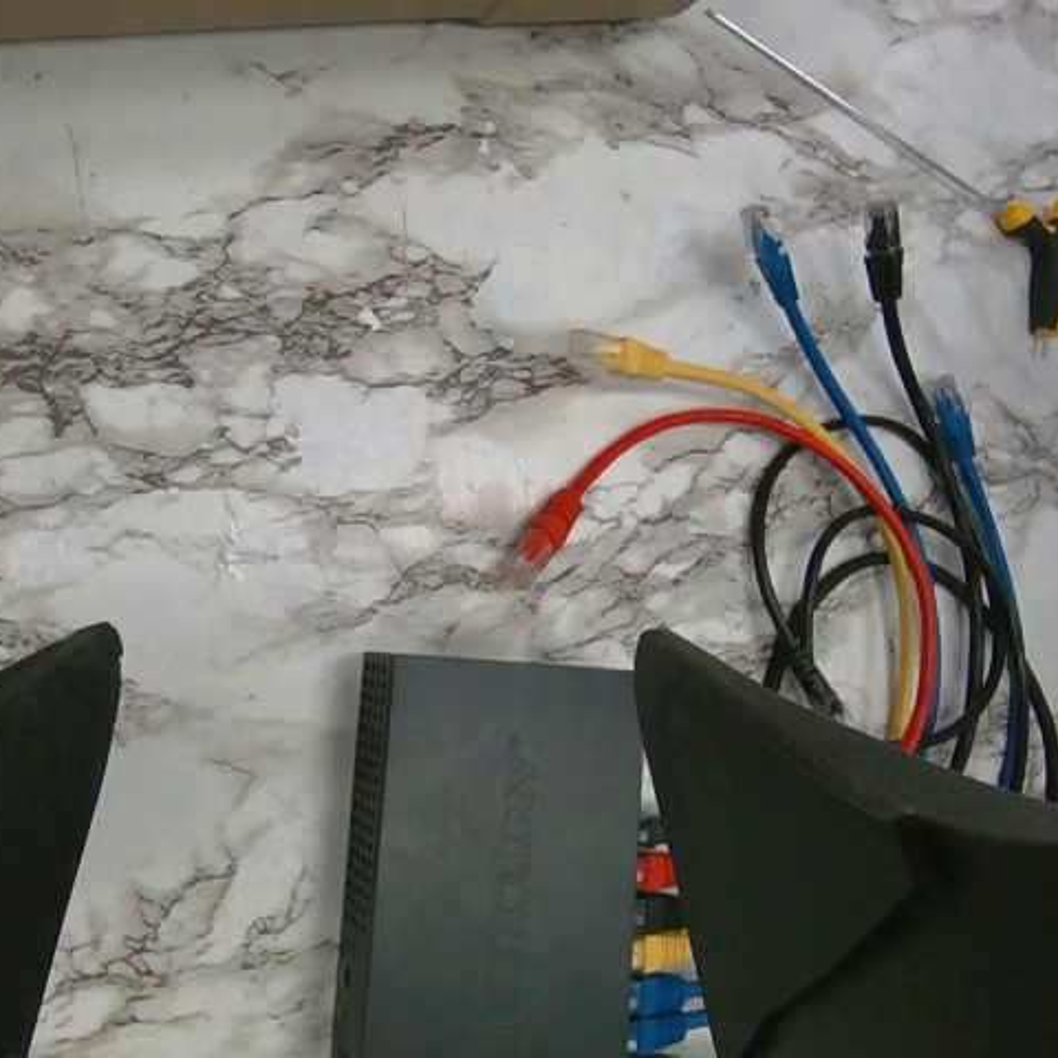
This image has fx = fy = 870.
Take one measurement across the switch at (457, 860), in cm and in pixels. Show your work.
Real size ≈ 10.1 cm
Edge pixels: (346, 854), (632, 870)
Size in pixels = sqrt((632 - 346)^2 + (870 - 854)^2) = 286 px
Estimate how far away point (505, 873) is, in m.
0.280
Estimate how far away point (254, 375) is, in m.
0.285
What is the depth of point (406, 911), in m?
0.266
